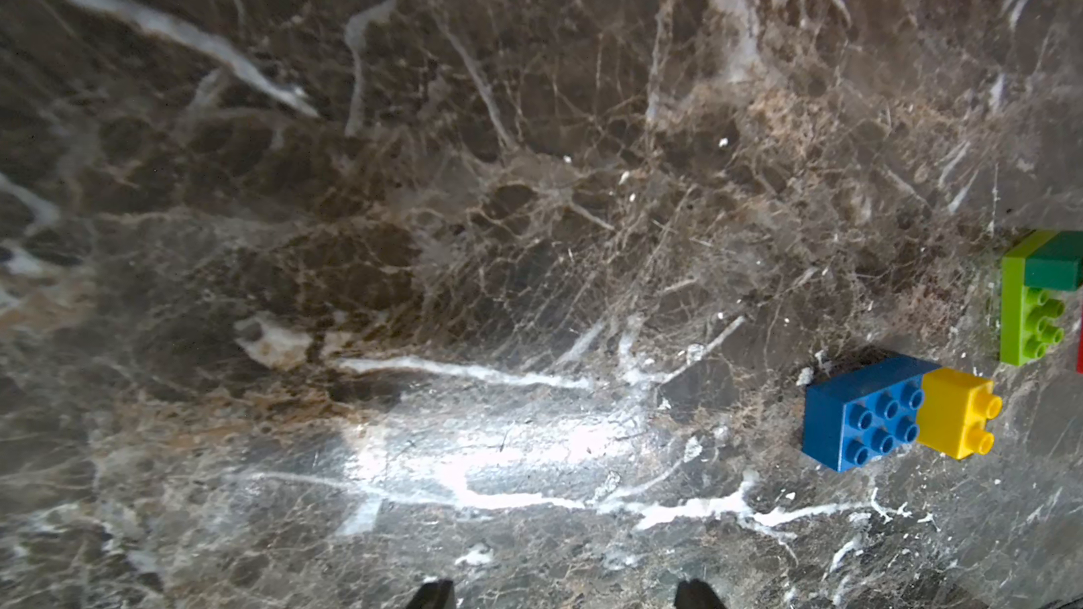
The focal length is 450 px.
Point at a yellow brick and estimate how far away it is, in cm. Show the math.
Location: (956, 412)
Opposite edges: (947, 455), (967, 374)
Apparent size = √((967 − 947)² + (455 − 374)²) = 83 px
Actual size ≈ 3.4 cm
Depth = focal length × actual size / apparent size = 450 × 3.4 / 83 = 18.4 cm
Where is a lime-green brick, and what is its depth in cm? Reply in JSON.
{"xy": [1028, 315], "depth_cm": 24.3}
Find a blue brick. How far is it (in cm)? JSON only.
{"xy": [858, 412], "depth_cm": 18.7}
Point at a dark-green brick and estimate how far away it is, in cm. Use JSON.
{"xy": [1061, 261], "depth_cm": 21.9}
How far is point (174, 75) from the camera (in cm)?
9.8
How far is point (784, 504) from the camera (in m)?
0.218
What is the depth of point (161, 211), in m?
0.103
